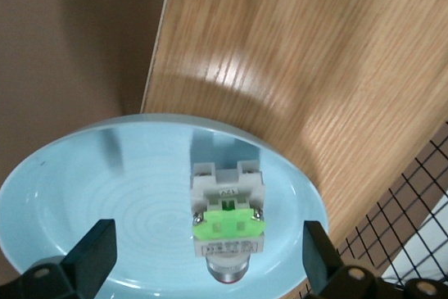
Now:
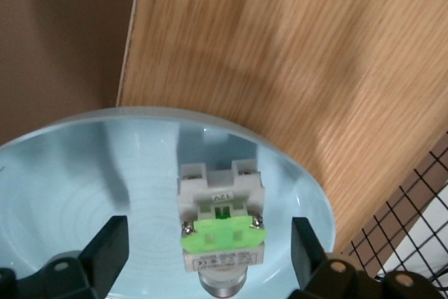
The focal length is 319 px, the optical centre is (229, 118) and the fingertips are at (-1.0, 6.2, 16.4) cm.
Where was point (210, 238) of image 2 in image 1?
[217, 227]
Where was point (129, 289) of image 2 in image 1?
[144, 275]
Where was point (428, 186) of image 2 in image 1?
[414, 189]
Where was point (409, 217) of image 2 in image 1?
[396, 217]
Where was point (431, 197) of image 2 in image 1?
[415, 198]
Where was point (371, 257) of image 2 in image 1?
[362, 253]
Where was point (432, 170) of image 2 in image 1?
[416, 175]
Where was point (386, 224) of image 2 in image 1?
[377, 223]
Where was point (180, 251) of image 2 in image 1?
[191, 239]
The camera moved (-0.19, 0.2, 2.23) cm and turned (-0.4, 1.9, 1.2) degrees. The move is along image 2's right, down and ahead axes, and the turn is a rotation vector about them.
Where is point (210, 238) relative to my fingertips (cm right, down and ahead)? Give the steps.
Same point in image 1: (217, 227)
Lens distortion: small, but the parallax is too slight for a reliable depth
Depth by eye: about 13.4 cm
Right of the camera = (x - centre x) * depth / focal length = (210 - 229) * 13.4 / 319 = -0.8 cm
Down from the camera = (y - centre y) * depth / focal length = (238 - 118) * 13.4 / 319 = 5.0 cm
Offset = (right, down, depth) - fingertips = (-0.8, 5.0, 13.4) - (-1.0, 6.2, 16.4) = (0.2, -1.2, -3.0) cm
Between the fingers? maybe
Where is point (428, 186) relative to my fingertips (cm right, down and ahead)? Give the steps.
Same point in image 1: (414, 189)
Lens distortion: small
Without the rotation = (414, 189) rotated by (0.4, -1.9, -1.2) degrees = (401, 182)
Shift in x = 401 - 428 = -27 px
Pixels from centre = 401 - 229 = 172 px
Depth = (focal length * move right - pixels from centre * move ahead) / shift = (319 * (-0.19) - 172 * 2.23) / (-27) = (-60.61 - 383.56) / (-27) = -444.17 / (-27) = 16.5 cm
Right of the camera = (x - centre x) * depth / focal length = (428 - 229) * 16.5 / 319 = 10.3 cm
Down from the camera = (y - centre y) * depth / focal length = (186 - 118) * 16.5 / 319 = 3.5 cm
Offset = (right, down, depth) - fingertips = (10.3, 3.5, 16.5) - (-1.0, 6.2, 16.4) = (11.3, -2.7, 0.1) cm
Between the fingers? no
